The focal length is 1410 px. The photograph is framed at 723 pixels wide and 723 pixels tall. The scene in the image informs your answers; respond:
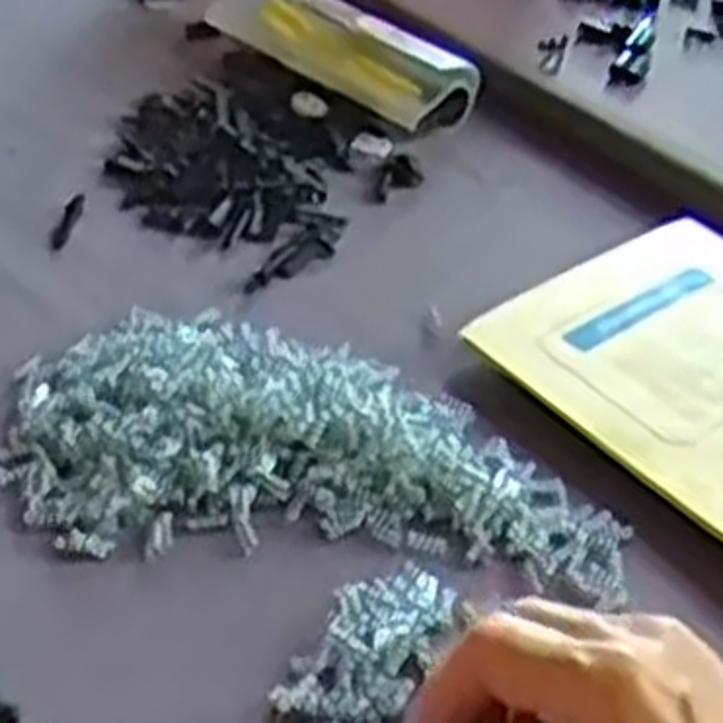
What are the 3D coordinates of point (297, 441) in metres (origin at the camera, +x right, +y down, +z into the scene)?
(-0.022, 0.028, 0.501)

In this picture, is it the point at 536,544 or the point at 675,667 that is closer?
the point at 675,667

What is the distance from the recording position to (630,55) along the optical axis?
73.6 centimetres

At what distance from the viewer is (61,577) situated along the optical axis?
0.466m

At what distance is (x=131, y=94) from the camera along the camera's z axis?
2.333 ft

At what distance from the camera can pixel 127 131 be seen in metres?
0.686

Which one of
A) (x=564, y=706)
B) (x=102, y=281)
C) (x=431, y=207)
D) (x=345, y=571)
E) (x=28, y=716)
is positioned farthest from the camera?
(x=431, y=207)

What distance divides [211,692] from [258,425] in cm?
10.1

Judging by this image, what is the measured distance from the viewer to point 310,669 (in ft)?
1.429

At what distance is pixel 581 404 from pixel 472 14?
0.318 m

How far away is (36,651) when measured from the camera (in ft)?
1.431

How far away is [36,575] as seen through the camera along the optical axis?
0.465m

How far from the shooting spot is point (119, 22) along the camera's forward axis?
0.787m

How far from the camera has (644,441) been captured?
1.665 feet

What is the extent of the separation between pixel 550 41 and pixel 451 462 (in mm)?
330

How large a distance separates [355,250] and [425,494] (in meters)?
0.158

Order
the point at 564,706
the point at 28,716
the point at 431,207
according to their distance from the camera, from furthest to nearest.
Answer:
the point at 431,207 > the point at 28,716 > the point at 564,706

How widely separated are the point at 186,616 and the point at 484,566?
9.8cm

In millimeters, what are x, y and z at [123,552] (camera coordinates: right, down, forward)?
(-77, 62, 476)

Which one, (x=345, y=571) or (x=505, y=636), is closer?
(x=505, y=636)

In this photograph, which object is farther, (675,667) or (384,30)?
(384,30)

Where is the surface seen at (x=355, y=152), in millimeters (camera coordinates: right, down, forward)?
(-3, -101, 681)

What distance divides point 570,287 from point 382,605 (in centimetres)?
18.3
